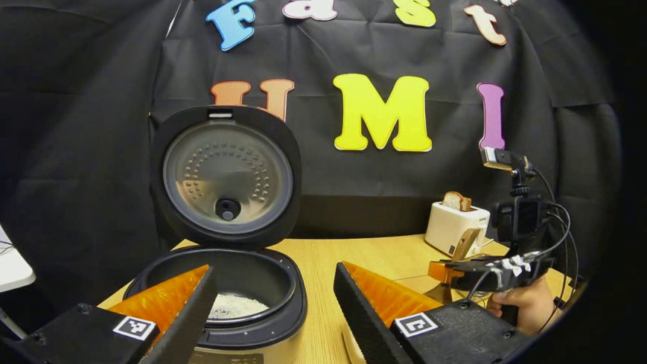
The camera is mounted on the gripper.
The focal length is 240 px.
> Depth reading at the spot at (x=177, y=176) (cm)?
about 28 cm
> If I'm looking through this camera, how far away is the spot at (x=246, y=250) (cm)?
about 32 cm
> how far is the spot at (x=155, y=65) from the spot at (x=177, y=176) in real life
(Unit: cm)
about 84 cm
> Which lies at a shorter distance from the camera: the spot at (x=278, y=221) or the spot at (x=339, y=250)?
the spot at (x=278, y=221)
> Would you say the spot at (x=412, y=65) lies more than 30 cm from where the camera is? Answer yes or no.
yes
